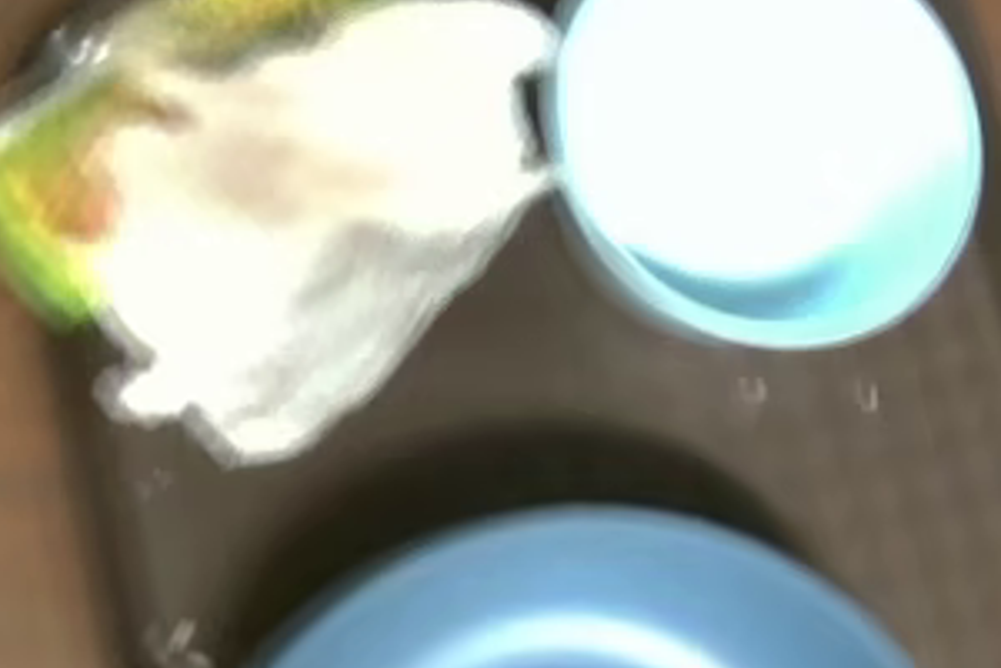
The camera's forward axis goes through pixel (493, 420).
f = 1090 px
Query: Could you estimate the x, y, z coordinates of the crumpled tissue relative to the camera? I'd like them in inches, and the axes are x right, y down, z forward.
Result: (-2.0, -2.2, 11.5)
